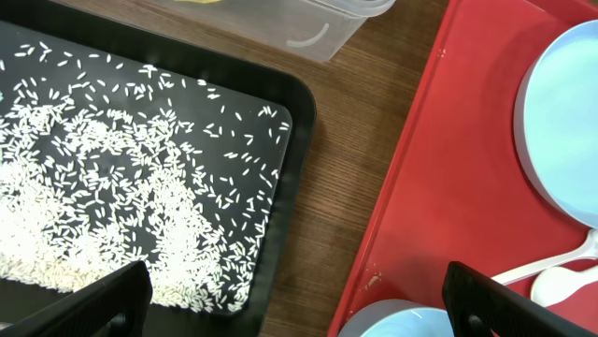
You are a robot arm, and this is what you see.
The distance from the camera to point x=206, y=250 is 22.2 centimetres.
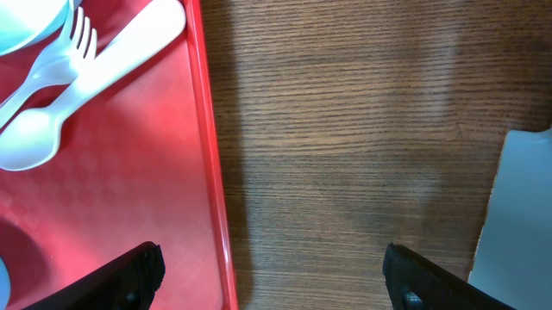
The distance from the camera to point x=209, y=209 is 18.4 centimetres.
